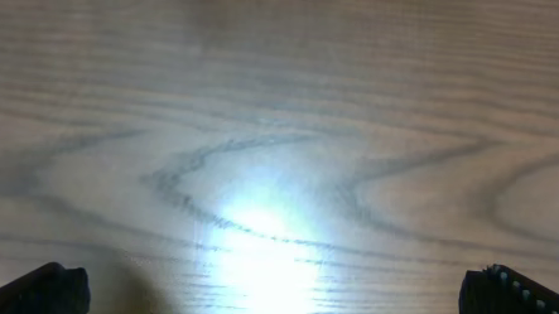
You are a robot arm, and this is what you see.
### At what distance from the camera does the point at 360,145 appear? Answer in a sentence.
I'd estimate 25.4cm.

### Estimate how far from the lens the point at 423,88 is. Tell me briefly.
Roughly 24.6cm from the viewpoint.

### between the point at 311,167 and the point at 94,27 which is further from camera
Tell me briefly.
Farther: the point at 311,167

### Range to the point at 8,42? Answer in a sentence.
The camera is 22.1cm from the point at 8,42.

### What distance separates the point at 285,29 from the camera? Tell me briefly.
Approximately 22.9cm.

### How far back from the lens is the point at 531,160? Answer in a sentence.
I'd say 26.5cm.

